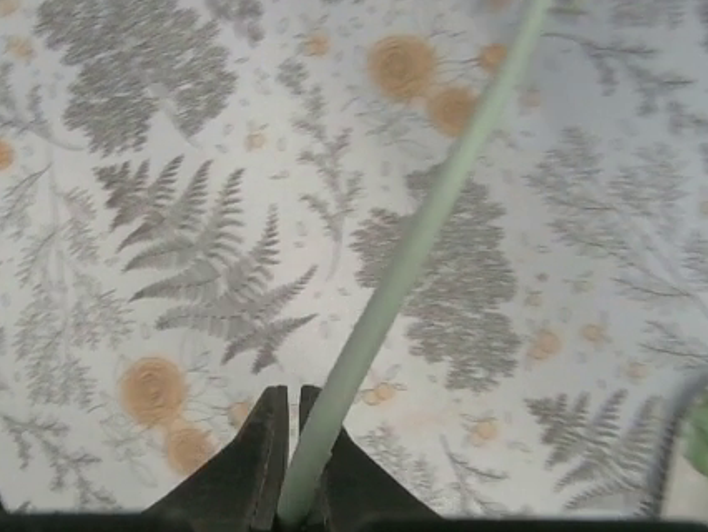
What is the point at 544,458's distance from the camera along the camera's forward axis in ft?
1.21

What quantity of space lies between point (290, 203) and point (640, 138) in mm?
202

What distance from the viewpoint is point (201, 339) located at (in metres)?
0.38

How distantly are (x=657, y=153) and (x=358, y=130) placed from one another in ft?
0.56

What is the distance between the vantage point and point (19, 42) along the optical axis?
39.5cm

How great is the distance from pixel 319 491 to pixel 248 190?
31.4 cm

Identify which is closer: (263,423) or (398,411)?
(263,423)

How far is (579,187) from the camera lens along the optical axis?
1.261ft

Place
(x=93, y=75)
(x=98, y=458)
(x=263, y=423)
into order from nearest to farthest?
(x=263, y=423) < (x=98, y=458) < (x=93, y=75)

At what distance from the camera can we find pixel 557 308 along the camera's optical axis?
37.7 cm

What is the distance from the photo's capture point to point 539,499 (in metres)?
0.36

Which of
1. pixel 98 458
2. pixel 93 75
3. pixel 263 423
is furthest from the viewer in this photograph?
pixel 93 75

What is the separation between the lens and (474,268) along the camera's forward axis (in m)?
0.38

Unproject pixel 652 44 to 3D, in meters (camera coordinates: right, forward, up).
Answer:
(0.169, 0.394, 0.125)

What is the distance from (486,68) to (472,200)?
0.08m

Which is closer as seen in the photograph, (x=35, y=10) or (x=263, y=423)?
(x=263, y=423)

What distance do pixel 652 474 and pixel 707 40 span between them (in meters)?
0.25

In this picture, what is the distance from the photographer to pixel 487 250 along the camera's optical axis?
0.38 metres

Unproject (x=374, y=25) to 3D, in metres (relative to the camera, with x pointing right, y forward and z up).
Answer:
(0.011, 0.395, 0.140)

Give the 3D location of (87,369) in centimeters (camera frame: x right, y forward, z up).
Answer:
(-15.8, 37.3, -6.1)

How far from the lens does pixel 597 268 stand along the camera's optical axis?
37.9cm

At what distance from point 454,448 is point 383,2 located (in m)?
0.26

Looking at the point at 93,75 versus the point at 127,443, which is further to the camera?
the point at 93,75
